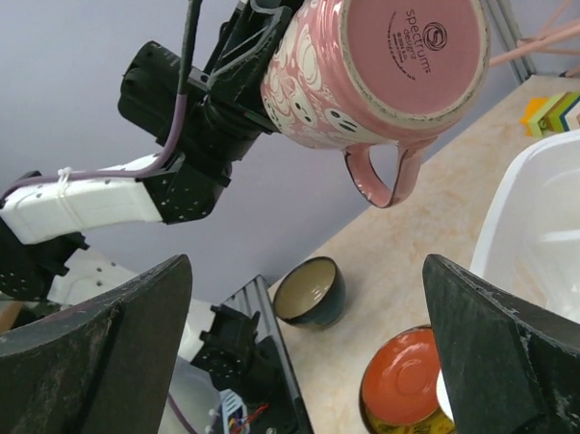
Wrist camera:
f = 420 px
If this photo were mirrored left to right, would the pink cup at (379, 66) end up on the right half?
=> no
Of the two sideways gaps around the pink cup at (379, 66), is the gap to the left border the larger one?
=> yes
